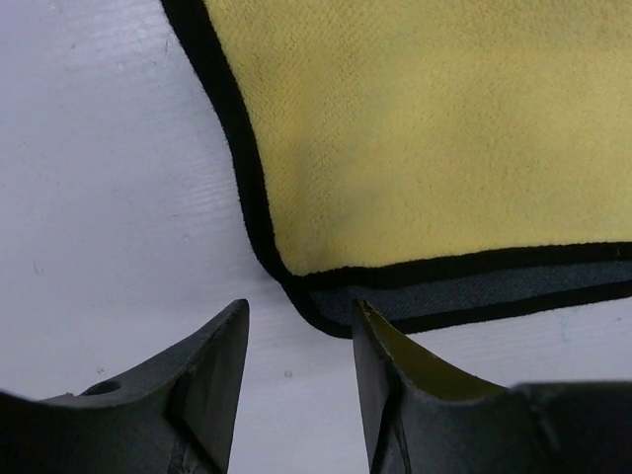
Is the yellow cloth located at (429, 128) within a radius of 10 centimeters around the gripper fingertips?

Yep

